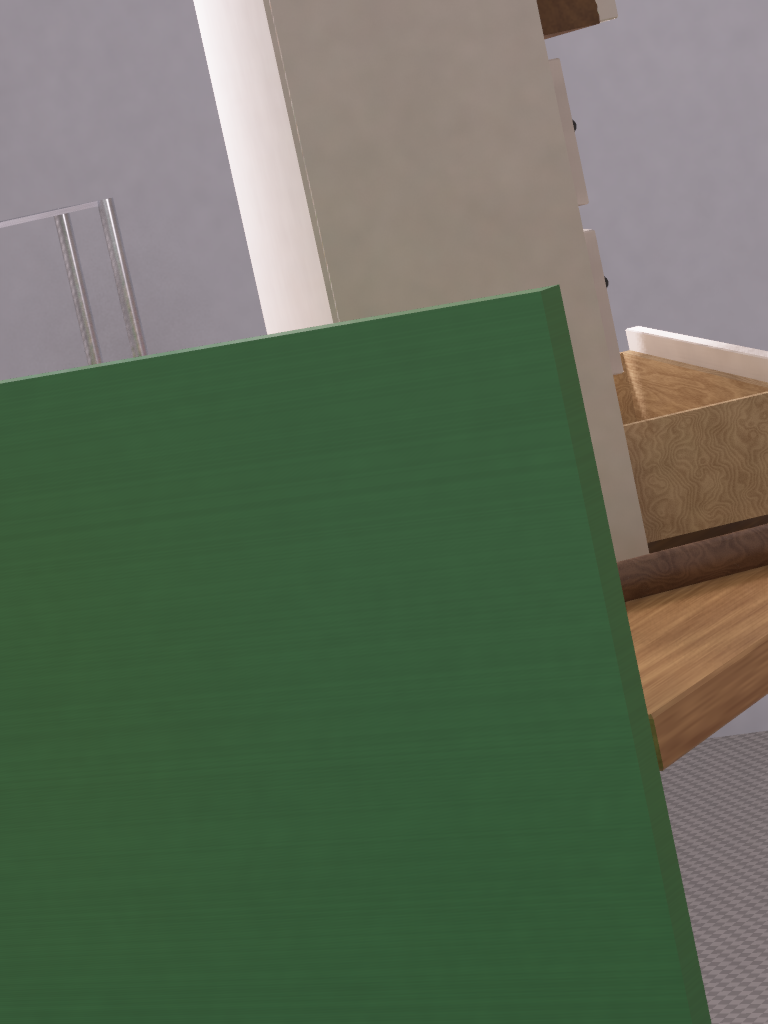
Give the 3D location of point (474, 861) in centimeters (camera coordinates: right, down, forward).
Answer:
(4.6, 17.9, 142.9)

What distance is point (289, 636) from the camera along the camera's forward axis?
145.5 centimetres

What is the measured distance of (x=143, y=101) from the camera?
506.2cm

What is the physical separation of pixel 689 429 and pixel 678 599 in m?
0.174

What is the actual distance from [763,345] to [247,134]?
287.3 centimetres

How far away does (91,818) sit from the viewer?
5.091 ft

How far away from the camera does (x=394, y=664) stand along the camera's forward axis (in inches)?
56.14

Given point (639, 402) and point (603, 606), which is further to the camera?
point (639, 402)

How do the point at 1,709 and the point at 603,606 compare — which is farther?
the point at 1,709

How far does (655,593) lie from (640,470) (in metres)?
0.133

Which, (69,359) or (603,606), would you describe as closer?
(603,606)

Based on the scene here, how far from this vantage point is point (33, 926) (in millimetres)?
1592

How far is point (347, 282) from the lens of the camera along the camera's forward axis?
1.760m

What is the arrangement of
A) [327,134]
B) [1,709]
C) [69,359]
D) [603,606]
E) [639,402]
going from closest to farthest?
1. [603,606]
2. [1,709]
3. [327,134]
4. [639,402]
5. [69,359]

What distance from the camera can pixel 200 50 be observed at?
16.439 ft

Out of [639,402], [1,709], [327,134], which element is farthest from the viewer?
[639,402]

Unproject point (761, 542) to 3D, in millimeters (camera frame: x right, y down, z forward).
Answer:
(232, 19, 1718)

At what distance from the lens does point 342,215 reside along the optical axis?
1.755m

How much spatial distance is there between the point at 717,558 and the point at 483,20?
1.207 ft

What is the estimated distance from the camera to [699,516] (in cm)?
183.1

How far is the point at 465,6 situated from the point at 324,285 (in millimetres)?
196

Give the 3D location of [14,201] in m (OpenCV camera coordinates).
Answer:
(-0.685, -0.575, 5.178)

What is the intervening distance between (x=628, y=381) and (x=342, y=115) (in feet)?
1.958
